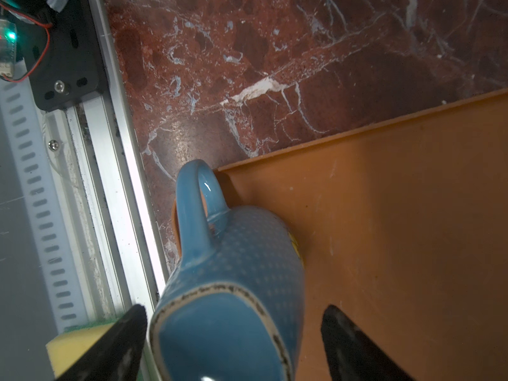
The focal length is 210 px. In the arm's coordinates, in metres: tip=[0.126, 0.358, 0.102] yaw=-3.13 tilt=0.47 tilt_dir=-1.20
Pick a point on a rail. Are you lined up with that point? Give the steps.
Rail: at (118, 165)
Spot straight below the gripper: (247, 252)
Error right in the image ≈ -0.119 m
Error up in the image ≈ 0.069 m
Image right, in the arm's axes = (cos(yaw), sin(yaw)) = (cos(-3.13), sin(-3.13)) = (-1.000, -0.012)
Image up, in the arm's axes = (-sin(yaw), cos(yaw)) = (0.012, -1.000)
Move = error right × image right + error up × image up = -0.119 × (-1.000, -0.012) + 0.069 × (0.012, -1.000) = (0.120, -0.068) m
Goal = tip + move = (0.126, 0.358) + (0.120, -0.068) = (0.246, 0.290) m
Distance to move = √(0.120² + (-0.068)²) = 0.138 m
Lined up (within 0.02 m)? 0.138 ≥ 0.02, so no
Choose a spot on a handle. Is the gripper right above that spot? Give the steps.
Handle: at (195, 204)
Spot straight below the gripper: (247, 252)
Error right in the image ≈ -0.015 m
Error up in the image ≈ 0.045 m
Image right, in the arm's axes = (cos(yaw), sin(yaw)) = (cos(-3.13), sin(-3.13)) = (-1.000, -0.012)
Image up, in the arm's axes = (-sin(yaw), cos(yaw)) = (0.012, -1.000)
Move = error right × image right + error up × image up = -0.015 × (-1.000, -0.012) + 0.045 × (0.012, -1.000) = (0.016, -0.045) m
Goal = tip + move = (0.126, 0.358) + (0.016, -0.045) = (0.142, 0.313) m
Distance to move = √(0.016² + (-0.045)²) = 0.048 m
Lined up (within 0.02 m)? 0.048 ≥ 0.02, so no
